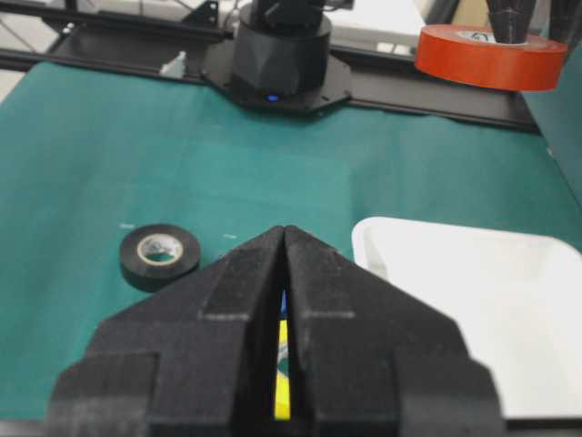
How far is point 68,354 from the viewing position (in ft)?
1.40

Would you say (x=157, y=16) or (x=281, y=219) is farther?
(x=157, y=16)

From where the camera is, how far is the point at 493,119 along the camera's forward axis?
0.84m

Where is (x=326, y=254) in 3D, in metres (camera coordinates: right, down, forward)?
(0.006, 0.005, 0.097)

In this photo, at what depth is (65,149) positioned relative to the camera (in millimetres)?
608

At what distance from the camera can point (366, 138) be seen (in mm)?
745

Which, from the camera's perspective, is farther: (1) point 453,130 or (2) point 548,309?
(1) point 453,130

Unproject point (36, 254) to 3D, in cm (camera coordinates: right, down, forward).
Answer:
(-20.8, 2.3, 49.1)

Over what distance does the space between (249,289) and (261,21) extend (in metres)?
0.70

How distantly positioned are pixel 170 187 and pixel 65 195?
0.327 ft

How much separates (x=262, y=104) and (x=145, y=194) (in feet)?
0.75

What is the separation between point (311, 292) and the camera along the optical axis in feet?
0.25

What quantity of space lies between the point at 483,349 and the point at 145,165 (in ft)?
1.23

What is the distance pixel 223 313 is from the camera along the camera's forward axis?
0.233ft

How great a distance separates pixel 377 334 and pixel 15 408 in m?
0.39

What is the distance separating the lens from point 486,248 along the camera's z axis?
1.878 ft

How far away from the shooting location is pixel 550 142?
0.79m

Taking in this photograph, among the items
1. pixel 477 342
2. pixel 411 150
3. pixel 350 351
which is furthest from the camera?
pixel 411 150

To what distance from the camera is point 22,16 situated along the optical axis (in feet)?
2.87

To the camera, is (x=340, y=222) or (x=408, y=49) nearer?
(x=340, y=222)

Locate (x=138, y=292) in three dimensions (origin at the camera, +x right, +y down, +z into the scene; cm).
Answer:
(-12.1, 5.4, 48.2)

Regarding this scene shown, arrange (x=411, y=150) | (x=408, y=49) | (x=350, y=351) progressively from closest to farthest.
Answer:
(x=350, y=351) < (x=411, y=150) < (x=408, y=49)

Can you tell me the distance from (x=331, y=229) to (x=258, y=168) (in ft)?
0.38
